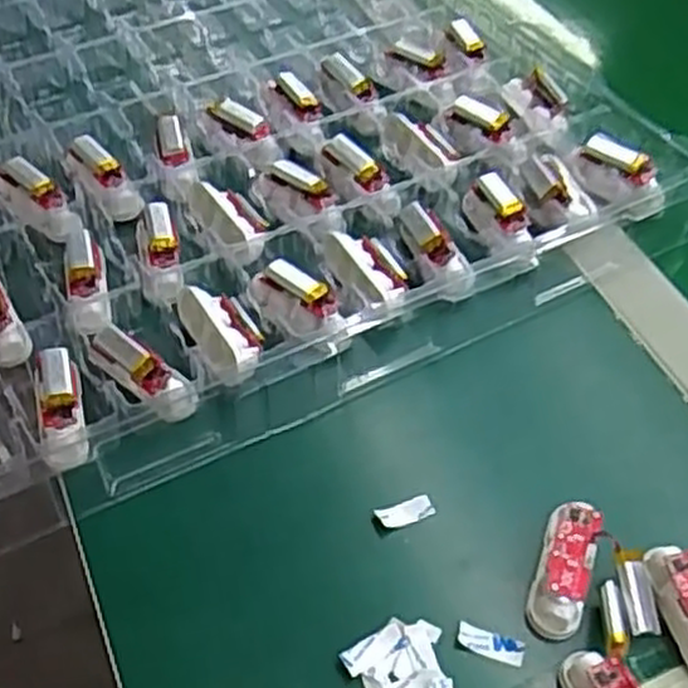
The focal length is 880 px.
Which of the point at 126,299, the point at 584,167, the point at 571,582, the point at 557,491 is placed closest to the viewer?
the point at 571,582

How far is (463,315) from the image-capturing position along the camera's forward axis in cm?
47.5

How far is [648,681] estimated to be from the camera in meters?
0.35

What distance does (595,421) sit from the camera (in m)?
0.43

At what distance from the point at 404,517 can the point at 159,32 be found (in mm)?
395

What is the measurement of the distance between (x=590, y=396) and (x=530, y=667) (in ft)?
0.48

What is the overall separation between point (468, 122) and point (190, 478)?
0.29m

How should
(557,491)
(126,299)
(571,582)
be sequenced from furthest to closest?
(126,299)
(557,491)
(571,582)

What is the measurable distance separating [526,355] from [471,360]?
2.8 centimetres

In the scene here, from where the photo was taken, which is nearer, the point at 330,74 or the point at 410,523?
the point at 410,523

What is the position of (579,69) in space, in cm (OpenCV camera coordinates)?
(14.7, -17.2, 59.0)

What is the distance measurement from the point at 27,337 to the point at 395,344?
185mm

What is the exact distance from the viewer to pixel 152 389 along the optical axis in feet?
1.33

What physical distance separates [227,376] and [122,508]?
77 millimetres

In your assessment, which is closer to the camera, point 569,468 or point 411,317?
point 569,468

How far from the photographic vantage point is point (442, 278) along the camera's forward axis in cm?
44.6

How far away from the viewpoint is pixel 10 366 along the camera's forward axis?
42.4cm

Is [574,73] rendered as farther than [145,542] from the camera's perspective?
Yes

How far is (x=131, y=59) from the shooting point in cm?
60.8

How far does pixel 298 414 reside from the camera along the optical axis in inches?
16.52

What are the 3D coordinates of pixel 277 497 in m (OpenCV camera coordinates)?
(-0.030, 0.070, 0.393)

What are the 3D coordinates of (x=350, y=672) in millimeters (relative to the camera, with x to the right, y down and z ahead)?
(3, 130, 340)

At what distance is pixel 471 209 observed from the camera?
516mm
